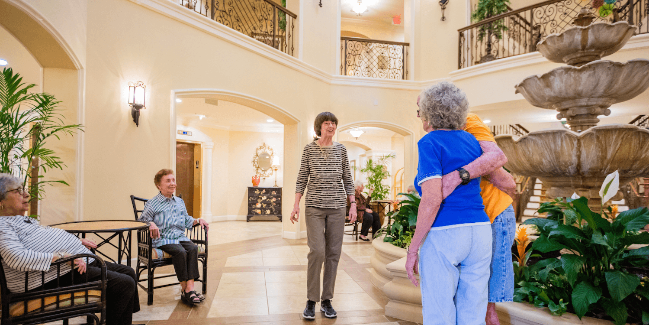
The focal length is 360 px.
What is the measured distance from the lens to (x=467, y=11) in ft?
26.4

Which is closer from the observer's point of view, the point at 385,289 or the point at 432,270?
the point at 432,270

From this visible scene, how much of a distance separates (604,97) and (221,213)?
900 cm

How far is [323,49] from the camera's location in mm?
7551

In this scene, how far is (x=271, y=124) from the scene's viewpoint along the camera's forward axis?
10352 millimetres

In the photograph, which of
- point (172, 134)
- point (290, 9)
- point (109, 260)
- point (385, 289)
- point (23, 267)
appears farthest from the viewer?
point (290, 9)

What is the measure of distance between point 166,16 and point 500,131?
35.7 ft

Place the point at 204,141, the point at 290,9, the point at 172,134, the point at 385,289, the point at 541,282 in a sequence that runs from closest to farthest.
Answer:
the point at 541,282 < the point at 385,289 < the point at 172,134 < the point at 290,9 < the point at 204,141

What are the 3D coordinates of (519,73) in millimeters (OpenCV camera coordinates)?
(3646, -1655, 6805)

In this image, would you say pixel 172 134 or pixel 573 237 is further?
pixel 172 134

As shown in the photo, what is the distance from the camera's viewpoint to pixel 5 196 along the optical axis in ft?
6.32

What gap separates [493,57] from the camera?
290 inches

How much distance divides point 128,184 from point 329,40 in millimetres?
5081

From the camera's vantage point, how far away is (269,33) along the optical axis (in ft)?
22.9

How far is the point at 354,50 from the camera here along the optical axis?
26.6ft

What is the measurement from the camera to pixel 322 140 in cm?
280

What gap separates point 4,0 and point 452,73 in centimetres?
722

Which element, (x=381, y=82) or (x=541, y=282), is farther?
(x=381, y=82)

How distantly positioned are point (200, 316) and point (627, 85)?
3988mm

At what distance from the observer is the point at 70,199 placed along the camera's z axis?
375cm

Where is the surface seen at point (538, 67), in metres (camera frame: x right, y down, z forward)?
(3.88, -1.72, 6.62)

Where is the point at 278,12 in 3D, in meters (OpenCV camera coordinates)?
(-0.90, -2.96, 7.19)

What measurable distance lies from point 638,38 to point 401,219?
534 cm
